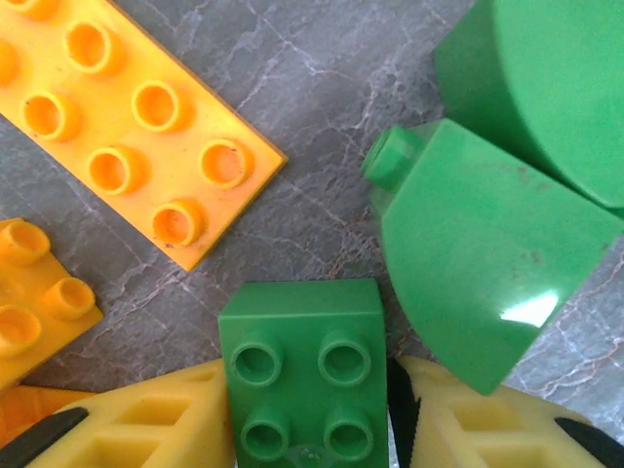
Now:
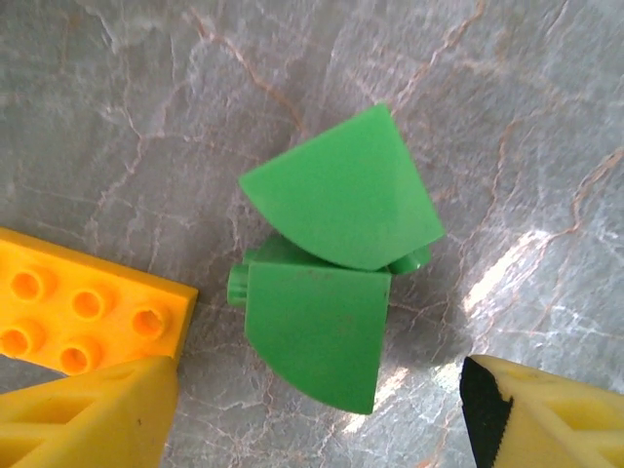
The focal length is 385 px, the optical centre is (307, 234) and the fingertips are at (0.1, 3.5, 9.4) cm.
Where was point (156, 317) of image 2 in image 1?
[237, 161]
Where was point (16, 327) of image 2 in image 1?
[52, 96]
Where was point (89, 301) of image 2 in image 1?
[159, 104]
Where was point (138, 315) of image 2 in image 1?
[215, 149]
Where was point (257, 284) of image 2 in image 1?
[439, 155]
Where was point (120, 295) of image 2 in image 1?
[198, 116]
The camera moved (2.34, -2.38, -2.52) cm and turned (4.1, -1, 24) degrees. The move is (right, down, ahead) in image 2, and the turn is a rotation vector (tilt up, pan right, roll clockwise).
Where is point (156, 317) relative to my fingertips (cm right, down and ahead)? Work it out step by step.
Match in image 1: (237, 161)
Lens distortion: small
Without the rotation = (237, 161) rotated by (-4.1, 1, -24) degrees = (227, 221)
Parallax in y = 221 - 317 = -96 px
Pixels from centre = 221 - 234 = -13 px
Depth = (focal length * move down - pixels from centre * move ahead) / parallax = (385 * (-2.38) - (-13) * (-2.52)) / (-96) = (-916.3 - 32.76) / (-96) = -949.06 / (-96) = 9.9 cm
Right of the camera = (x - centre x) * depth / focal length = (156 - 307) * 9.9 / 385 = -3.9 cm
Down from the camera = (y - centre y) * depth / focal length = (317 - 234) * 9.9 / 385 = 2.1 cm
Offset = (right, down, depth) - fingertips = (-3.9, 2.1, 9.9) - (0.1, 3.5, 9.4) = (-4.0, -1.4, 0.5) cm
Would closing now pinch that exact spot? maybe
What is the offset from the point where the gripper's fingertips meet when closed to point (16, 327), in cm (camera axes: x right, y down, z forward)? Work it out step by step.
Match in image 1: (52, 96)
Lens distortion: small
Without the rotation = (52, 96) rotated by (-4.1, 1, -24) degrees = (37, 237)
Parallax in y = 237 - 327 = -90 px
Pixels from centre = 237 - 234 = 3 px
Depth = (focal length * move down - pixels from centre * move ahead) / parallax = (385 * (-2.38) - 3 * (-2.52)) / (-90) = (-916.3 - (-7.56)) / (-90) = -908.74 / (-90) = 10.1 cm
Right of the camera = (x - centre x) * depth / focal length = (16 - 307) * 10.1 / 385 = -7.6 cm
Down from the camera = (y - centre y) * depth / focal length = (327 - 234) * 10.1 / 385 = 2.4 cm
Offset = (right, down, depth) - fingertips = (-7.6, 2.4, 10.1) - (0.1, 3.5, 9.4) = (-7.7, -1.1, 0.7) cm
Would closing now pinch that exact spot? no
